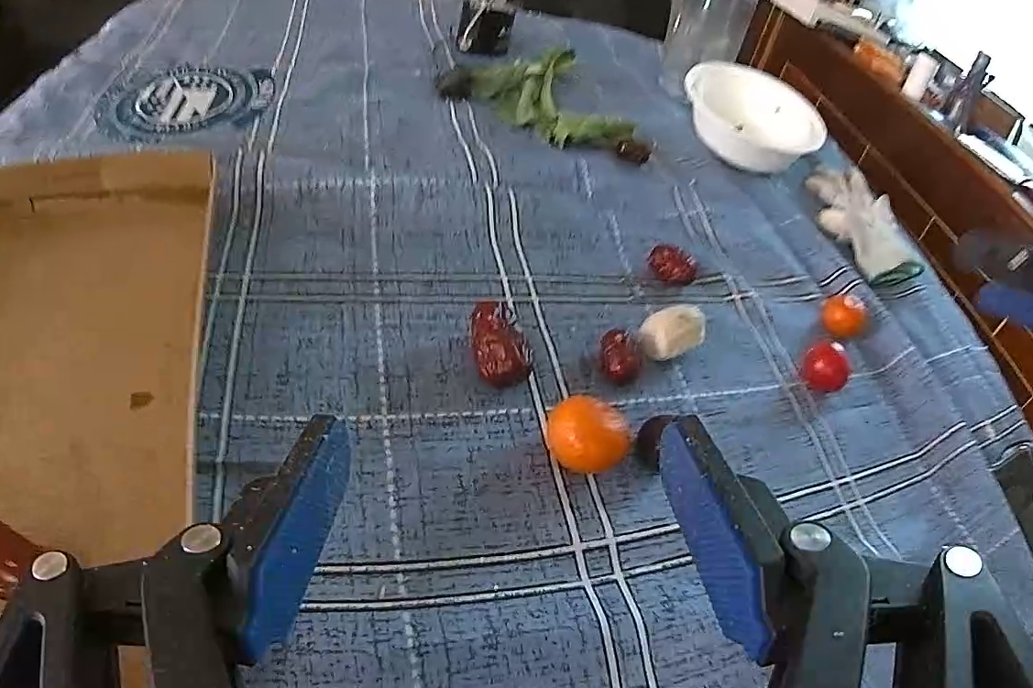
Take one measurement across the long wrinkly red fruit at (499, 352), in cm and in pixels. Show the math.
Actual span ≈ 4.2 cm
Opposite edges: (487, 301), (508, 387)
Apparent span = √((508 − 487)² + (387 − 301)²) = 89 px
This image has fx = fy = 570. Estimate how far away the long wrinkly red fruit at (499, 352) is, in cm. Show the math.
Distance = focal length × actual span ÷ apparent span = 570 × 4.2 ÷ 89 = 26.9 cm
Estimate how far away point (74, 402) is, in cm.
18.8
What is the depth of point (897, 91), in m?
0.746
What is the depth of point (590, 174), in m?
0.414
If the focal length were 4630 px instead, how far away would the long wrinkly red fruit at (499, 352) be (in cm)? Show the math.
Distance = focal length × actual span ÷ apparent span = 4630 × 4.2 ÷ 89 = 218.5 cm
